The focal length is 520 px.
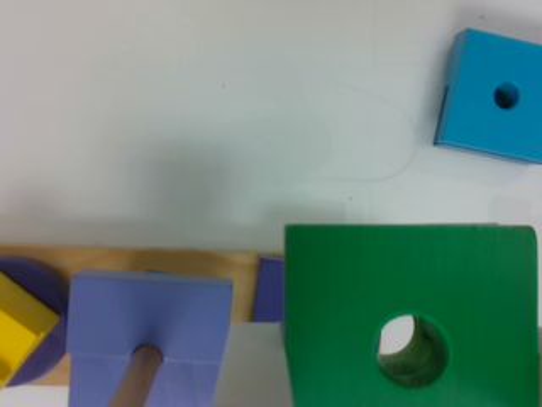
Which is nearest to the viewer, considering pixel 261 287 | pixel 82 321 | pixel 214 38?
pixel 82 321

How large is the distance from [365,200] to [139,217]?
0.149 meters

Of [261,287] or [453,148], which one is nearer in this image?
[261,287]

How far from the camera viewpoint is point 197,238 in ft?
1.123

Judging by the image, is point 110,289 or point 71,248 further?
point 71,248

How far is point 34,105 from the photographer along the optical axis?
332mm

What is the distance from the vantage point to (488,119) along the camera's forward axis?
32.5cm

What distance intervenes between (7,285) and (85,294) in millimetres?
67

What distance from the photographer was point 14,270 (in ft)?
0.983

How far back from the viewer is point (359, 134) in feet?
1.134

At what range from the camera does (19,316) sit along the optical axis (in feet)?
0.903

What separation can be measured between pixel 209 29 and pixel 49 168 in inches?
5.33

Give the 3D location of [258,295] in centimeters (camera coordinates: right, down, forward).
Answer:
(-0.8, 5.5, 30.7)

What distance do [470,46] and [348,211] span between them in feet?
0.413

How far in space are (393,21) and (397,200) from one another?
118mm

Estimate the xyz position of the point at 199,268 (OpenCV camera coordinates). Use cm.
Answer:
(-4.6, 4.2, 32.6)

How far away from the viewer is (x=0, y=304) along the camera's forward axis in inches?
10.75

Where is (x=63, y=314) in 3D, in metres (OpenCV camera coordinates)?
(-0.120, 0.064, 0.301)

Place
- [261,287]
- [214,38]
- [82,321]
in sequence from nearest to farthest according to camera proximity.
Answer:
1. [82,321]
2. [261,287]
3. [214,38]

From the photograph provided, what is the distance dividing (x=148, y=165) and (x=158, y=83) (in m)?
0.053

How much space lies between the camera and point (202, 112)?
339mm

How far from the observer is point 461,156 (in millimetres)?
351
